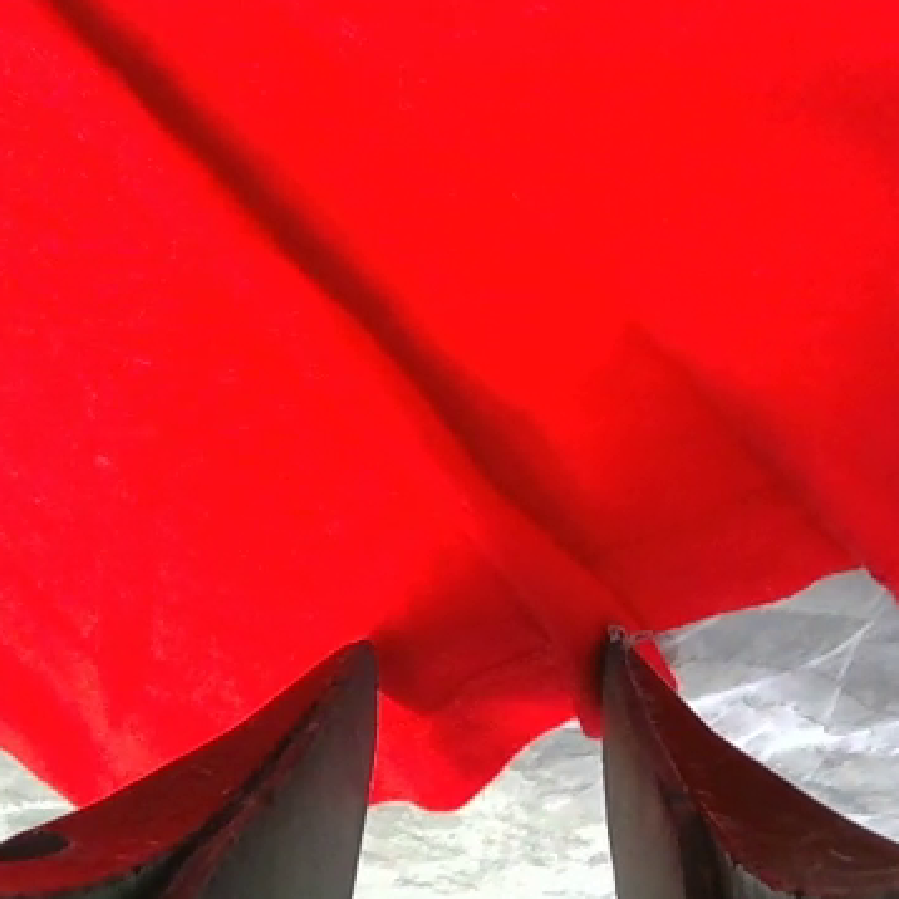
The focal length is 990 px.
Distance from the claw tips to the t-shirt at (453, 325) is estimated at 0.054 metres.
